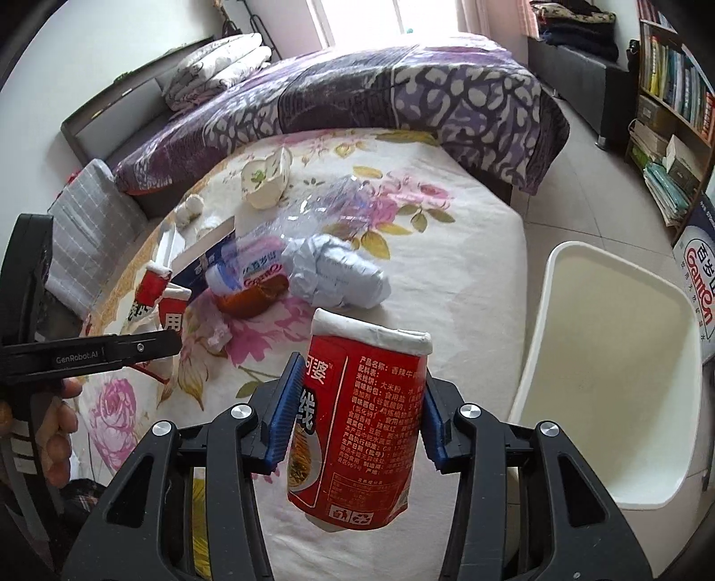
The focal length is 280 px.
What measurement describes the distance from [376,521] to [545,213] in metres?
0.735

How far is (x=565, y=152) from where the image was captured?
697mm

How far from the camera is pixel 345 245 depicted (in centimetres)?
21.5

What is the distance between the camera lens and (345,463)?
0.268 feet

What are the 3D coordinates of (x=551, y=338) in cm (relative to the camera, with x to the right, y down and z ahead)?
(18.7, 4.4, 21.6)

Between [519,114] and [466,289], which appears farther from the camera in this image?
[519,114]

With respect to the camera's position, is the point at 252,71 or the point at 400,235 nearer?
the point at 400,235

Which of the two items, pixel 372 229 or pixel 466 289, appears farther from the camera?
pixel 372 229

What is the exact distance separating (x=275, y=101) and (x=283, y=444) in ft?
2.158

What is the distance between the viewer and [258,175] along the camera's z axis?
0.351 m

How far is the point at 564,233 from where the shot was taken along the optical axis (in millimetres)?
517

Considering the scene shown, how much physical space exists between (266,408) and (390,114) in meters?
0.519

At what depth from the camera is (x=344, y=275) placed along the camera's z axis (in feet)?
0.652

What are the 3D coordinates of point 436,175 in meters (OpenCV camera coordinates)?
(0.105, -0.154, 0.332)

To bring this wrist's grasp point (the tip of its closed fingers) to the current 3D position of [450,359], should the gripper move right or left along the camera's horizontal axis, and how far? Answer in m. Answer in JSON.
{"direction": "right", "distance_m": 0.065}

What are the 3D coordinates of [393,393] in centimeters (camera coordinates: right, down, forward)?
(1.2, 3.3, 8.5)

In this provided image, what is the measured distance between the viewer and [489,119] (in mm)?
359

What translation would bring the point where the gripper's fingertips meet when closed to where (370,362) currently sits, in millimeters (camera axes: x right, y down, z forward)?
(3, -14, -41)

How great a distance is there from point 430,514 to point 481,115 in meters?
0.527

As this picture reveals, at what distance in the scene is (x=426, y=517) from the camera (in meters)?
0.128

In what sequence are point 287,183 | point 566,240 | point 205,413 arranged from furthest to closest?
point 566,240, point 287,183, point 205,413

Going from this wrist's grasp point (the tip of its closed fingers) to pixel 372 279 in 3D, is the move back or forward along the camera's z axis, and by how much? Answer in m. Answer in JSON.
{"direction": "forward", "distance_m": 0.064}

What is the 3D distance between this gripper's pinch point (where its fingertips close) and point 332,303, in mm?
86

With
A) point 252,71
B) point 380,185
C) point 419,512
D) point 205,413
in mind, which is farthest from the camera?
point 252,71

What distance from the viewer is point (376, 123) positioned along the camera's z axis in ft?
1.503

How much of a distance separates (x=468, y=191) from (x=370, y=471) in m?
0.321

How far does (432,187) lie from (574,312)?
216mm
